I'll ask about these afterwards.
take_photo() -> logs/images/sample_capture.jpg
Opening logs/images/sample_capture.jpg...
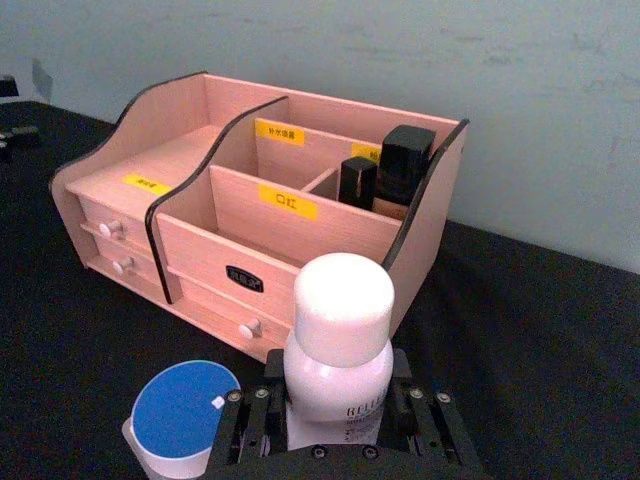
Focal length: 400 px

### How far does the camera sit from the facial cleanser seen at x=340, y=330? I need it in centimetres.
about 11.8 cm

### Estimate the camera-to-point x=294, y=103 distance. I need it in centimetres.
about 36.9 cm

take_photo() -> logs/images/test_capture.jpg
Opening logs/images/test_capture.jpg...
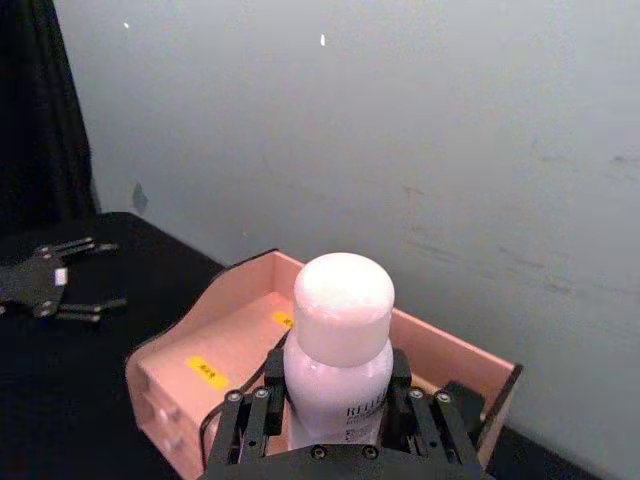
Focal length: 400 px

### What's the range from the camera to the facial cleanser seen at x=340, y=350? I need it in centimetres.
about 12.2 cm

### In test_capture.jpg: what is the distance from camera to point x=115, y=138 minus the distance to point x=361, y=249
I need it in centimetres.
about 34.1 cm

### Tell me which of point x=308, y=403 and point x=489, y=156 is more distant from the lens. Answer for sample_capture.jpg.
point x=489, y=156

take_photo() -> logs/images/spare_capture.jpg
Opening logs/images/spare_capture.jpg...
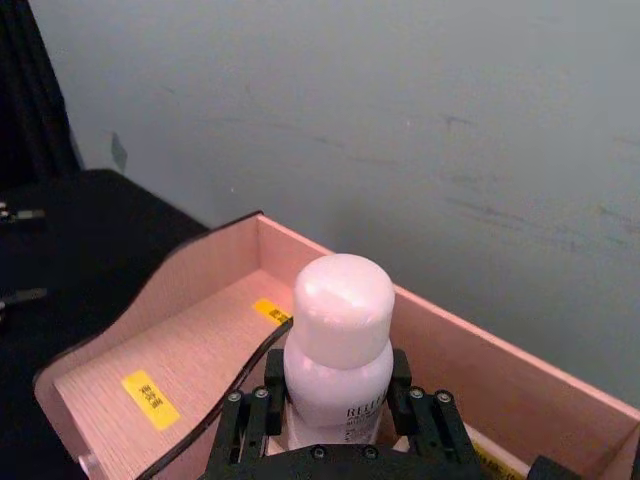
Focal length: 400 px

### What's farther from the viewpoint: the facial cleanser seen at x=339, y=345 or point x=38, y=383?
point x=38, y=383

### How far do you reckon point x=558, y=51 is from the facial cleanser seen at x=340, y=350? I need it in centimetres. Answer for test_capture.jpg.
about 31.1 cm

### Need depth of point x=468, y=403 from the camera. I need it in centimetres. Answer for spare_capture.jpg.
about 24.0 cm

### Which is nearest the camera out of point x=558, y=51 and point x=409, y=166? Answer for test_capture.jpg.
point x=558, y=51

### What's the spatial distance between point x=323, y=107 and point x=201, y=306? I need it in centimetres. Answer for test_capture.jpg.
about 26.3 cm

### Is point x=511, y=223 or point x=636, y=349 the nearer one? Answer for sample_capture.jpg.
point x=636, y=349

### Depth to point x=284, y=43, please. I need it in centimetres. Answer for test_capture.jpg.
about 46.8 cm

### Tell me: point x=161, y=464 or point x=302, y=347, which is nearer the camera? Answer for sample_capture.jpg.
point x=302, y=347

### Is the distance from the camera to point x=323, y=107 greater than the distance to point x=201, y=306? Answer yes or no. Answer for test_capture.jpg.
yes

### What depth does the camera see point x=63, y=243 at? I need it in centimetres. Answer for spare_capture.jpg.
about 54.0 cm

